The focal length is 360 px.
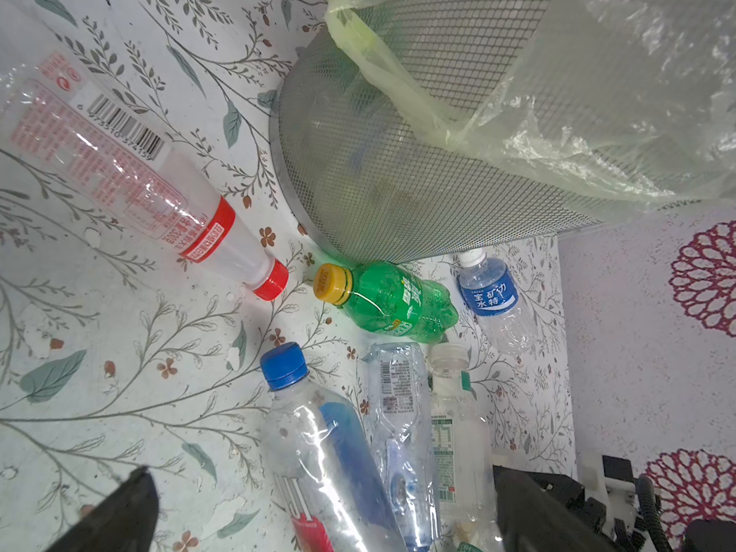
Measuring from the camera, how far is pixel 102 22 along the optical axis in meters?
0.230

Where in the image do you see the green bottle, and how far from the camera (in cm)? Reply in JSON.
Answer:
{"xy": [399, 301], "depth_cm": 31.7}

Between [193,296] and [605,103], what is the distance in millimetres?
246

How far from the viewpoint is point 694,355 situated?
677mm

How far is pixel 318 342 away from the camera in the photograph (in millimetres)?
312

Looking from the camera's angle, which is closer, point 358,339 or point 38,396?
point 38,396

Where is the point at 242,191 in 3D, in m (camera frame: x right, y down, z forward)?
(-0.103, -0.063, 0.284)

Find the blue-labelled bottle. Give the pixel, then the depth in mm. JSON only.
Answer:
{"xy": [488, 297], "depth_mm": 469}

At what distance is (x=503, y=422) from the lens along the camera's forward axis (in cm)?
51.0

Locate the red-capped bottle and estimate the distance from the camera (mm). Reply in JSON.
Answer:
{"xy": [87, 135], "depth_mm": 163}

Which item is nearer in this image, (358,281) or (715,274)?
(358,281)

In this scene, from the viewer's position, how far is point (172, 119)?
9.96 inches

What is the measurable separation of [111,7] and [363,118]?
7.40 inches

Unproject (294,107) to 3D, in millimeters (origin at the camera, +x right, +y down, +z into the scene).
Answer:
(-60, -125, 287)

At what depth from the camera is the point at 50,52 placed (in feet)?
0.507

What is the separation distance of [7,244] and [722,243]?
0.969 m

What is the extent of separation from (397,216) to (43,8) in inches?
10.02

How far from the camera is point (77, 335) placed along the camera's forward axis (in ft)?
0.625

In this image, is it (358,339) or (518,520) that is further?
(358,339)

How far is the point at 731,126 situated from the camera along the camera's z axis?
14.7 cm
